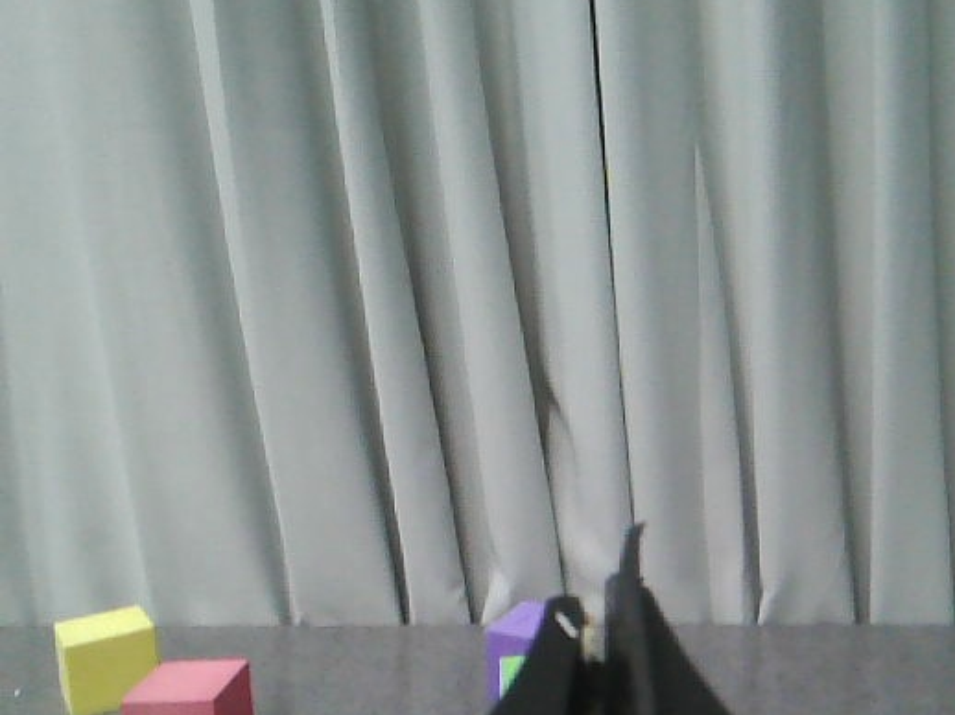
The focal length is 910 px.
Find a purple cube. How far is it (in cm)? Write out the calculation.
Position in the image: (509, 636)
Edges: (486, 687), (524, 601)
Span in the image = √((524 − 486)² + (687 − 601)²) = 94 px
Actual span ≈ 7.0 cm
Distance = focal length × actual span / span in the image = 910 × 7.0 / 94 = 67.8 cm
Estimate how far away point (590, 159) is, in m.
0.744
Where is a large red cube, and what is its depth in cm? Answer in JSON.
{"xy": [190, 712], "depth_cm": 58.0}
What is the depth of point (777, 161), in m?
0.729
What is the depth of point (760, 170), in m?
0.733
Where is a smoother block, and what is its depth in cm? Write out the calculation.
Position in the image: (107, 655)
Edges: (99, 615), (118, 707)
Span in the image = √((118 − 99)² + (707 − 615)²) = 94 px
Actual span ≈ 7.2 cm
Distance = focal length × actual span / span in the image = 910 × 7.2 / 94 = 69.7 cm
